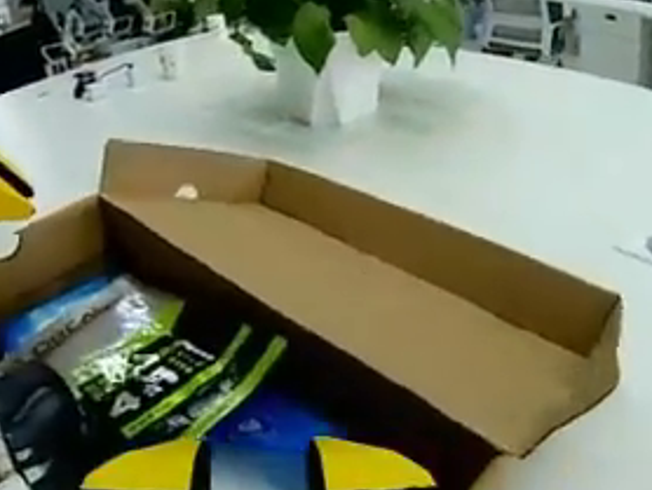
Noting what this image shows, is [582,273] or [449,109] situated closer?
[582,273]

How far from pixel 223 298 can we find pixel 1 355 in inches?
6.70

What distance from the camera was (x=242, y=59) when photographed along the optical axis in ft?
3.72

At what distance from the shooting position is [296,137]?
2.030 ft

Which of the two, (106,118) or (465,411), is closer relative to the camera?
(465,411)

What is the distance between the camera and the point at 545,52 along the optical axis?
8.989 ft

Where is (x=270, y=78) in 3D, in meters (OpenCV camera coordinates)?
(-0.102, -0.324, 0.920)

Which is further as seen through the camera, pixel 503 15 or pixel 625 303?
pixel 503 15

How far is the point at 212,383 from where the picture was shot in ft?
0.63

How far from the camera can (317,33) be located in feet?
1.60

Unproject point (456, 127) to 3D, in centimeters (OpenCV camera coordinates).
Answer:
(17.1, -14.9, 61.5)

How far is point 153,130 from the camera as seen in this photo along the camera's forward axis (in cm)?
70.4

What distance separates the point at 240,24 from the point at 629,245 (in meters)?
0.50

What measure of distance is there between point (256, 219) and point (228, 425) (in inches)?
7.67

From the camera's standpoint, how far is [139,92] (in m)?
0.95

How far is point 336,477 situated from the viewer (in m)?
0.09

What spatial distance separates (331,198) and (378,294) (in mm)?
126

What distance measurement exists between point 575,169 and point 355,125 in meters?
0.29

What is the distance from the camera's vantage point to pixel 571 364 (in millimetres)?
232

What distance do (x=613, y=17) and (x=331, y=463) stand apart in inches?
122.52

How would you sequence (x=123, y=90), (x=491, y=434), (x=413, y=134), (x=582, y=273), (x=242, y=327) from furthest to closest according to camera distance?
(x=123, y=90)
(x=413, y=134)
(x=582, y=273)
(x=242, y=327)
(x=491, y=434)

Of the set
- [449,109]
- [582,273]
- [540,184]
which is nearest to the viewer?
[582,273]

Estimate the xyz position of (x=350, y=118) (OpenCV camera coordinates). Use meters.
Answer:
(0.035, -0.169, 0.650)
